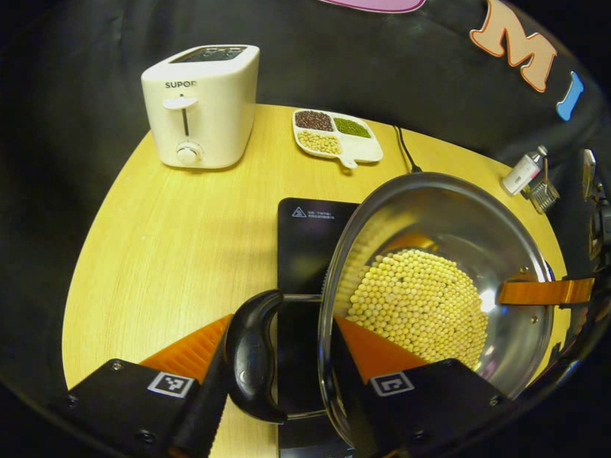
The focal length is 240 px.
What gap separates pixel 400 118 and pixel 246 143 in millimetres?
368

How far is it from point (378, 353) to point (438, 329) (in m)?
0.126

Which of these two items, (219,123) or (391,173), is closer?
(219,123)

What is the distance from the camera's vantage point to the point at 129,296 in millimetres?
175

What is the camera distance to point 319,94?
16.49 inches

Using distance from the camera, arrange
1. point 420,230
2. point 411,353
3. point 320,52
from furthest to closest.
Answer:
point 320,52, point 420,230, point 411,353

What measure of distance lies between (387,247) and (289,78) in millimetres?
412

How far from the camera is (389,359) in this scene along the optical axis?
8.5cm

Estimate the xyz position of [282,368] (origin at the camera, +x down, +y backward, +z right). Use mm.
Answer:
(120, -149, -14)

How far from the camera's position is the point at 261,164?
0.314 m

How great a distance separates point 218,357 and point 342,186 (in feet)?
0.943

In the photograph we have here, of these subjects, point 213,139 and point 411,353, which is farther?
point 213,139

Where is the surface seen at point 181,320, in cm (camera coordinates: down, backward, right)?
(9.7, -17.9, -11.0)

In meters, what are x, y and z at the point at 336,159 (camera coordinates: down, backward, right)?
(-0.123, -0.355, 0.050)

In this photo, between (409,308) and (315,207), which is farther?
(315,207)

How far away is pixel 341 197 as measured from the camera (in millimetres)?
313

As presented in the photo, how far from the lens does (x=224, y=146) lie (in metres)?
0.259

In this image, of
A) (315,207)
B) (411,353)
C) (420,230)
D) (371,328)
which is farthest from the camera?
(315,207)

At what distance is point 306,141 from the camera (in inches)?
13.81

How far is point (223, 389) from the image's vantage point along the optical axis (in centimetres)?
7.1

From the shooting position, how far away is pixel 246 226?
253 mm

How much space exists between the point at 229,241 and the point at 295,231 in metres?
0.074

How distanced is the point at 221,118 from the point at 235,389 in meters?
0.270
